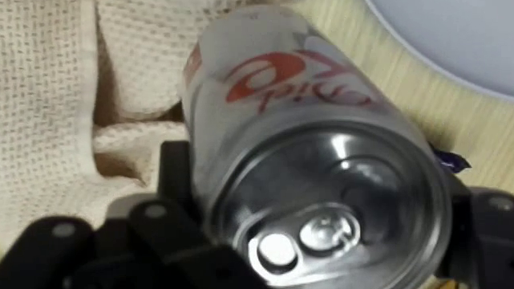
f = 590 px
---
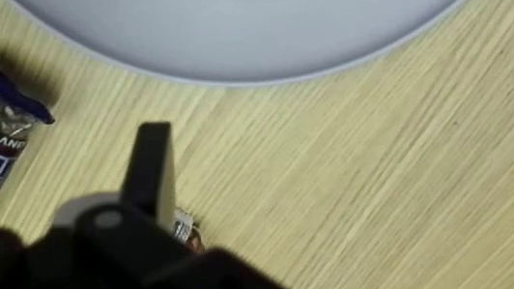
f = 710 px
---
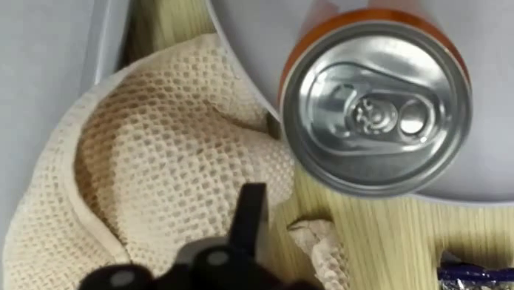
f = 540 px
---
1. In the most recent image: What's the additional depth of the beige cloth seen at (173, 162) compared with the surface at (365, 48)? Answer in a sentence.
The depth gap between the surface at (365, 48) and the farther beige cloth seen at (173, 162) is 9.5 cm.
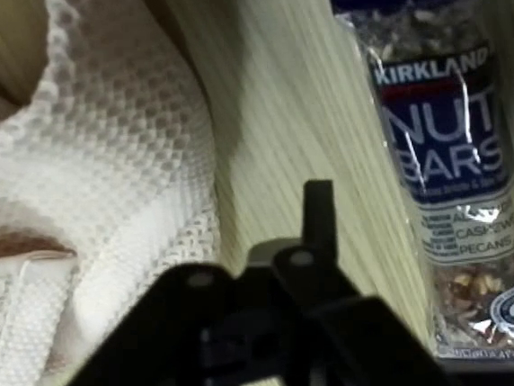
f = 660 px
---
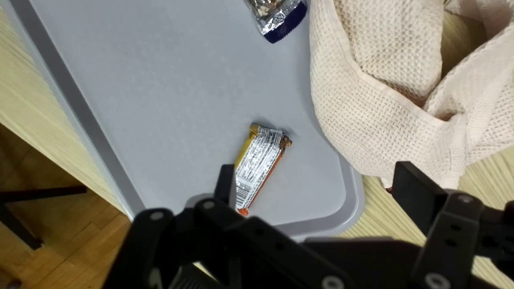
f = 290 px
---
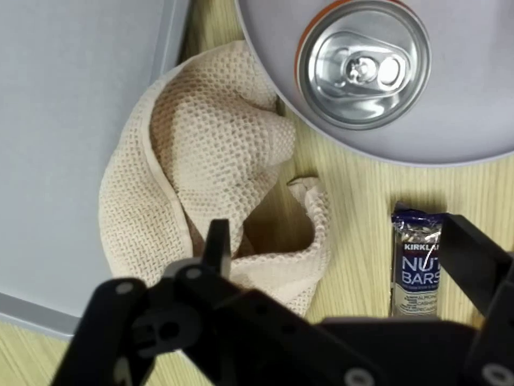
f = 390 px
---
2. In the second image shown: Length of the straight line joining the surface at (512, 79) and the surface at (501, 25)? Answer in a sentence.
The surface at (512, 79) and the surface at (501, 25) sit about 3.0 cm from each other.
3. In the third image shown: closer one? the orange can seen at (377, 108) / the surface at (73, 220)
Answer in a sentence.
Comparing the orange can seen at (377, 108) with the surface at (73, 220), the nearer to the camera is the orange can seen at (377, 108).
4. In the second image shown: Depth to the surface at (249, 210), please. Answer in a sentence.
The estimated depth of the surface at (249, 210) from the camera is 38.7 cm.
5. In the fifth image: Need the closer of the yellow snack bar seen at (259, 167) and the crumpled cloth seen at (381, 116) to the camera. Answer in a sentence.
Between the yellow snack bar seen at (259, 167) and the crumpled cloth seen at (381, 116), the one that comes first in depth is the crumpled cloth.
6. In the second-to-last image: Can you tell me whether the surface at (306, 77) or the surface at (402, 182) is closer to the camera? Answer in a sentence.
When the surface at (306, 77) and the surface at (402, 182) are compared by distance to the camera, the closer is the surface at (402, 182).
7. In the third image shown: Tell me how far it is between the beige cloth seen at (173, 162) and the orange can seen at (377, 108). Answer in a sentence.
The segment joining the beige cloth seen at (173, 162) and the orange can seen at (377, 108) has a length of 11.4 cm.
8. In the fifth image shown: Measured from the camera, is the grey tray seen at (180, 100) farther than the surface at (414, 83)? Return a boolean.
true
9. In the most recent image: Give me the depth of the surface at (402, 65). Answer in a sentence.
The camera is separated from the surface at (402, 65) by 15.9 cm.
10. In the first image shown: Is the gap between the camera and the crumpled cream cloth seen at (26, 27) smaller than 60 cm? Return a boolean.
true
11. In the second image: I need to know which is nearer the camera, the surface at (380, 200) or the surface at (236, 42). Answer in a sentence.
Comparing the surface at (380, 200) and the surface at (236, 42), the smaller distance from the camera belongs to the surface at (236, 42).
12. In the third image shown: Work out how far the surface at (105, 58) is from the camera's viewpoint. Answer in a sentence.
The surface at (105, 58) is at a depth of 24.9 cm.
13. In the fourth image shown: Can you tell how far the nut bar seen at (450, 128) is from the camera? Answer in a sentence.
Along the camera's viewing axis, the nut bar seen at (450, 128) is 17.2 cm out.
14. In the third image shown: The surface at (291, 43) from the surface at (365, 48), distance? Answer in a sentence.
The direct distance between the surface at (291, 43) and the surface at (365, 48) works out to 10.6 cm.
